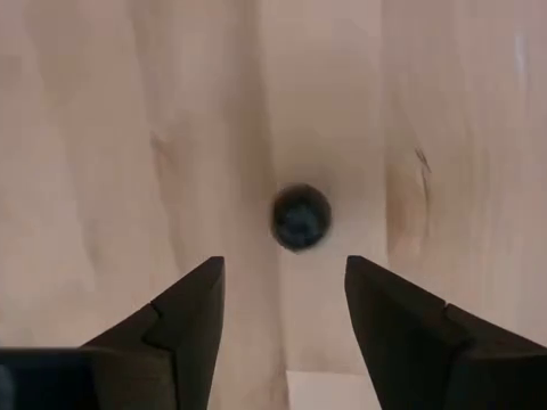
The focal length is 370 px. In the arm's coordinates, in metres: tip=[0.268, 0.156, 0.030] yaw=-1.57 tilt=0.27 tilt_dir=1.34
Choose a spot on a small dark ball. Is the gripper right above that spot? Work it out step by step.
Small dark ball: pixel (301, 216)
Where the gripper would land: (304, 241)
Gap right in the picture ≈ -0.002 m
Gap up in the picture ≈ 0.009 m
Picture right, in the arm's axes = (cos(yaw), sin(yaw)) = (cos(-1.57), sin(-1.57)) = (0.001, -1.000)
Picture up, in the arm's axes = (-sin(yaw), cos(yaw)) = (1.000, 0.001)
Move = gap right × picture right + gap up × picture up = -0.002 × (0.001, -1.000) + 0.009 × (1.000, 0.001) = (0.009, 0.002) m
Goal = tip + move = (0.268, 0.156) + (0.009, 0.002) = (0.277, 0.158) m
Length of the move = √(0.009² + 0.002²) = 0.009 m
Lined up (within 0.02 m)? 0.009 < 0.02, so yes
